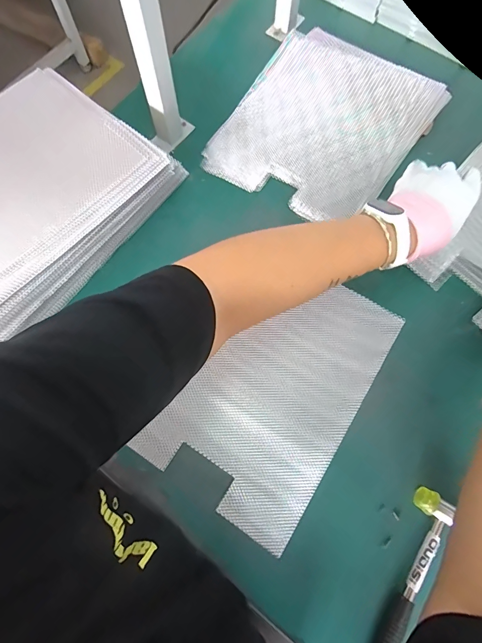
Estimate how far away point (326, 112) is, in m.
0.546
